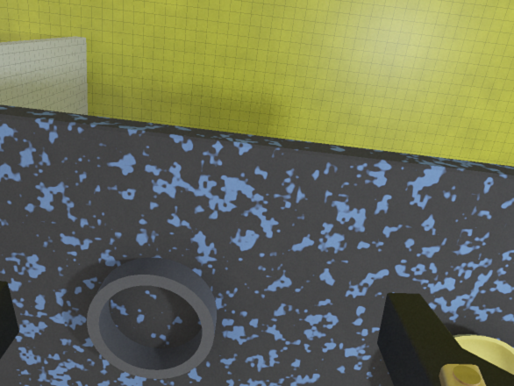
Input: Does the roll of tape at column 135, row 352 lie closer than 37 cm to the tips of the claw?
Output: Yes.
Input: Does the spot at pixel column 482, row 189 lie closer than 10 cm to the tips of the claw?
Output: No.
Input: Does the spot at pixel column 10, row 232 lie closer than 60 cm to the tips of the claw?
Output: Yes.
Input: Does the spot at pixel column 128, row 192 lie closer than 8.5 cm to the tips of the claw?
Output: No.
